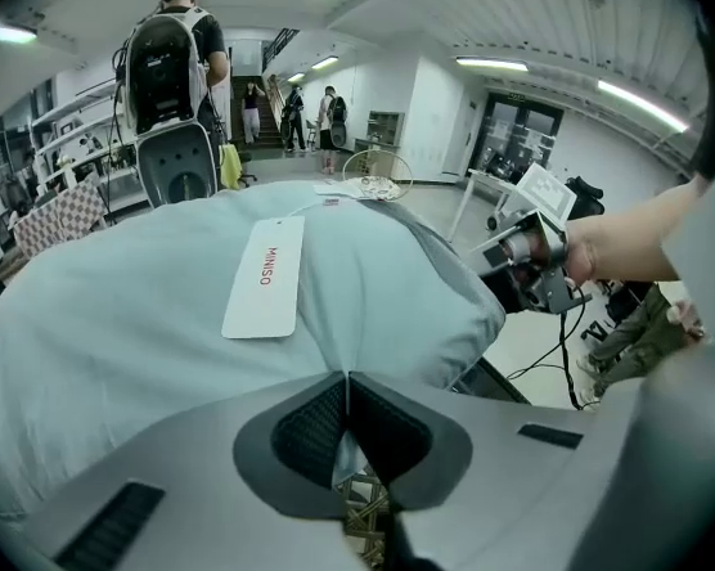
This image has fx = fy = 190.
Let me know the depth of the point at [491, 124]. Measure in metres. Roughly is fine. 3.3
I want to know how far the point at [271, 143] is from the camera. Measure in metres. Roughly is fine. 4.2
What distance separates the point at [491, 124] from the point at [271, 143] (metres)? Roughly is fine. 5.7
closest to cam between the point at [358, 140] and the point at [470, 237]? point at [470, 237]
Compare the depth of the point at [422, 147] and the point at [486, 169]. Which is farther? point at [422, 147]
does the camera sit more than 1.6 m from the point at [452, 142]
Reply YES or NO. YES
